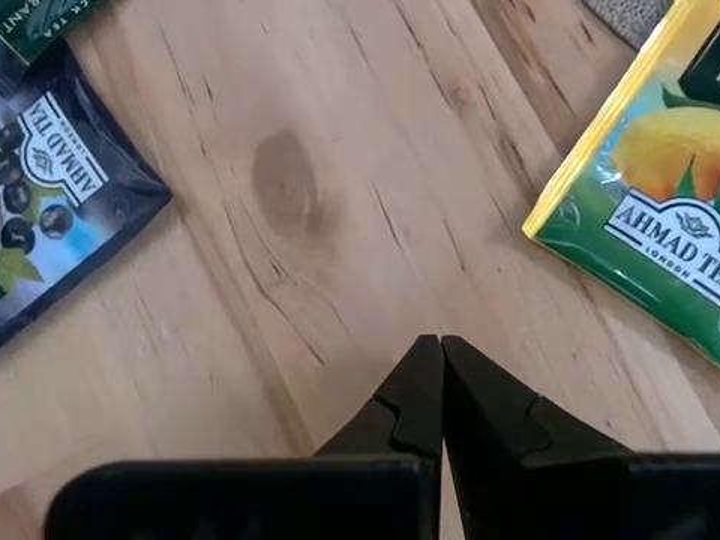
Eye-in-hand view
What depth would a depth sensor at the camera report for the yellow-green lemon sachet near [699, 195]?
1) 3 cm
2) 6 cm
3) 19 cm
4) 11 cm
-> 4
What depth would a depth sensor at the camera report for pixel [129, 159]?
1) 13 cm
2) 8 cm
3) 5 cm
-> 1
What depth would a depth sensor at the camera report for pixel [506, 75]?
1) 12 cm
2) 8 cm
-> 1
